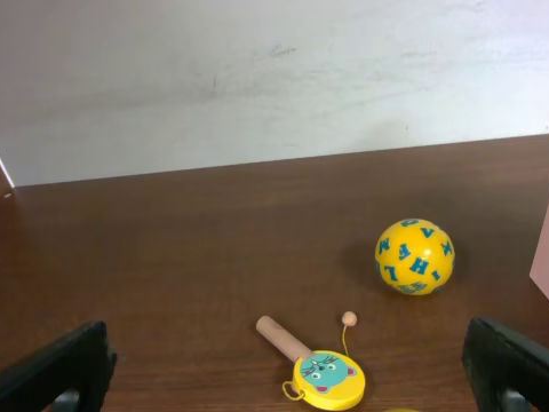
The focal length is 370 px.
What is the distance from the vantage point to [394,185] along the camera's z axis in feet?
1.68

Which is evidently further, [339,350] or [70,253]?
[70,253]

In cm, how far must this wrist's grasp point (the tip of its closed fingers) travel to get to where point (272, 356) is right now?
22.4

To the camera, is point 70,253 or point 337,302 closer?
point 337,302

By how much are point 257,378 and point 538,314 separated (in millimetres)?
234

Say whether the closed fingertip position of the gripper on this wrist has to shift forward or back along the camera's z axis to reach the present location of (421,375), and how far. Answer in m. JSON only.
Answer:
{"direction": "forward", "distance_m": 0.169}

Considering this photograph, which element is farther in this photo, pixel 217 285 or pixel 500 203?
pixel 500 203

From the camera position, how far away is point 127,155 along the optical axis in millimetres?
666

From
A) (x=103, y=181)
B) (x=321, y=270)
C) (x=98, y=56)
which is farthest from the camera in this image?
(x=103, y=181)

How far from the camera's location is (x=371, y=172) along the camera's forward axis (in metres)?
0.56

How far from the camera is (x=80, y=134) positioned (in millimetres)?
655

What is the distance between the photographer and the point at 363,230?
0.43 m

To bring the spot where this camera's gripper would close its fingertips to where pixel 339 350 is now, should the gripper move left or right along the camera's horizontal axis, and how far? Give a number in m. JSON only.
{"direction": "right", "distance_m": 0.048}

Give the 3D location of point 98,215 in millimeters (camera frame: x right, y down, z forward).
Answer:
(-261, 15, 565)

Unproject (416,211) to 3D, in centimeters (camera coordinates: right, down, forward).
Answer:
(17.6, 0.6, 44.9)

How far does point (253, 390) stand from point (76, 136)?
564 mm

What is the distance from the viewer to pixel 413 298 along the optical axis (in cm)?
33.1

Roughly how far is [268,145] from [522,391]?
23.17 inches

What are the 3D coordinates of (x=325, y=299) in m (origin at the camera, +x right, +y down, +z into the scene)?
(0.048, 0.088, 0.347)

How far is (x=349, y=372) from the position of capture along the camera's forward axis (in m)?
0.26

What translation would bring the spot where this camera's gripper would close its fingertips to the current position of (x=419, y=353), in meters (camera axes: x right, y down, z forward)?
(0.108, 0.080, 0.186)

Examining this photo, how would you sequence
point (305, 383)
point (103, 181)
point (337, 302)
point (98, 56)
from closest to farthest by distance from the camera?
point (305, 383) → point (337, 302) → point (98, 56) → point (103, 181)

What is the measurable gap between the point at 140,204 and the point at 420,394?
464 mm

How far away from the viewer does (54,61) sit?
23.68 inches

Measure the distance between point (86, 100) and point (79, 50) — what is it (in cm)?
7.6

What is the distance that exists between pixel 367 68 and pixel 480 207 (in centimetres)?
27.5

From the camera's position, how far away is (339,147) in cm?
63.0
